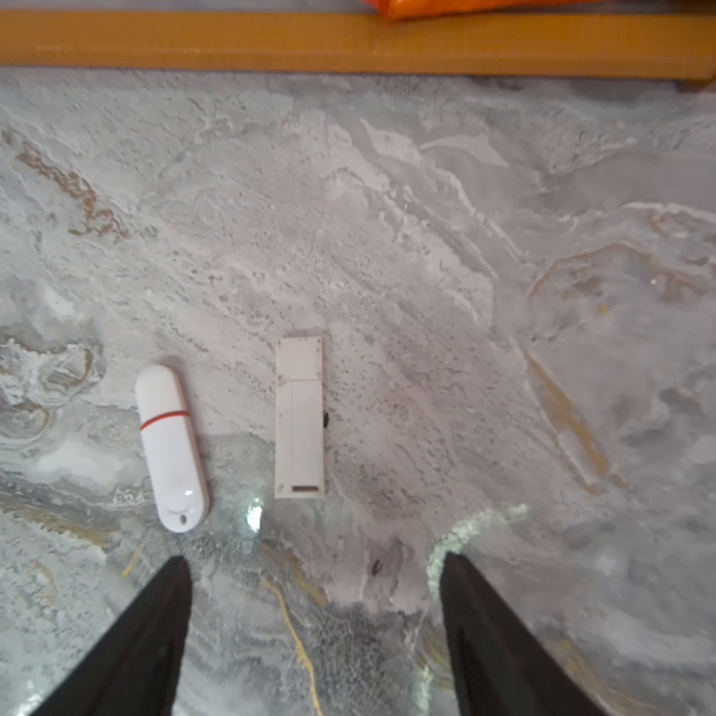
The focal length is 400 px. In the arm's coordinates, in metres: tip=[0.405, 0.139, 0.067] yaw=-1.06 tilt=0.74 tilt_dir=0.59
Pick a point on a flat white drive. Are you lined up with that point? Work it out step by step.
Flat white drive: pixel (298, 416)
Spot straight below the gripper: (323, 544)
Offset right in the image ≈ -0.009 m
Offset up in the image ≈ 0.042 m
Image right, in the arm's axes = (cos(yaw), sin(yaw)) = (cos(-1.06), sin(-1.06)) = (0.489, -0.872)
Image up, in the arm's axes = (-sin(yaw), cos(yaw)) = (0.872, 0.489)
Move = offset right · image right + offset up · image up = -0.009 · (0.489, -0.872) + 0.042 · (0.872, 0.489) = (0.032, 0.028) m
Target = tip + move = (0.405, 0.139) + (0.032, 0.028) = (0.437, 0.167) m
Distance to move = √(0.032² + 0.028²) = 0.043 m
Lined up (within 0.02 m)? 0.043 ≥ 0.02, so no
